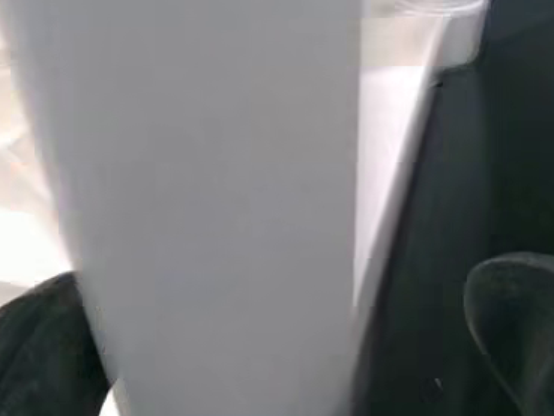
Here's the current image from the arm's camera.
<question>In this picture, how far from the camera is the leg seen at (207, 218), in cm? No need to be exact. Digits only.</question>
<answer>6</answer>
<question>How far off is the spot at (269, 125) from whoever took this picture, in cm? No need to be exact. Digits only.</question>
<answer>6</answer>
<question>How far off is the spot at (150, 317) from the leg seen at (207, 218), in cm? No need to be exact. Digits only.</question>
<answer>2</answer>
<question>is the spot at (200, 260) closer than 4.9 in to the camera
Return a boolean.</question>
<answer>true</answer>
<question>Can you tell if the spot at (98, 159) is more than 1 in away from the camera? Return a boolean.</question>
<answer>true</answer>
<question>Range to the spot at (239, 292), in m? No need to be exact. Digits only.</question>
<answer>0.07</answer>
